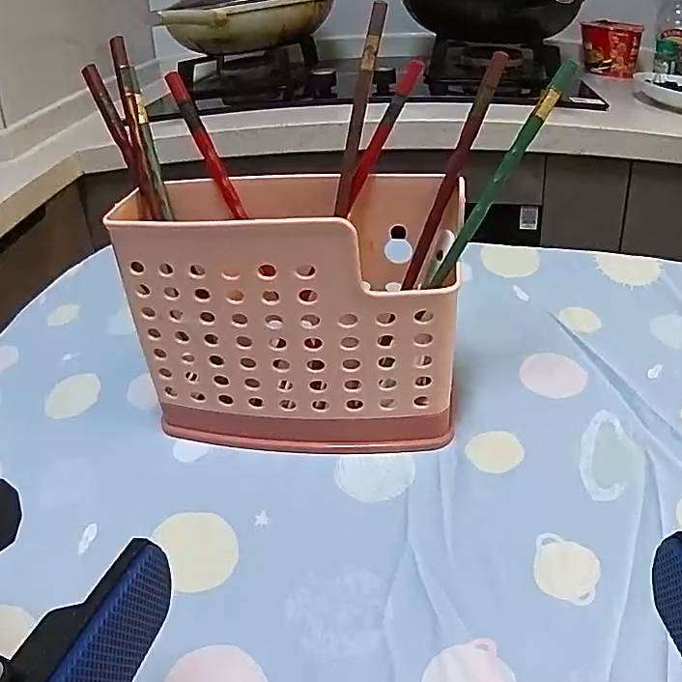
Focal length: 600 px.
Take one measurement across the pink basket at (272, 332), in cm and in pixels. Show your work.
Real size ≈ 15.9 cm
Edges: (281, 176), (281, 449)
Size in pixels = 449 − 176 = 273 px
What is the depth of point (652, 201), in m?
0.769
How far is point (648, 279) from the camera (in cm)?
50.1
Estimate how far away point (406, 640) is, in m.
0.255
